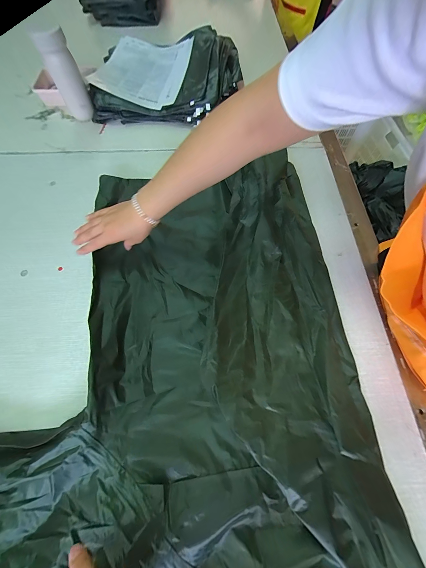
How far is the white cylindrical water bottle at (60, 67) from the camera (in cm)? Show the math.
Endpoints: (43, 28), (88, 121)
Physical size: about 25.7 cm
Size in pixels = sqrt((88 - 43)^2 + (121 - 28)^2) = 103 px
Focal length: about 230 px
Distance from the camera = focal length * physical size / size in pixels = 230 * 25.7 / 103 = 57.4 cm
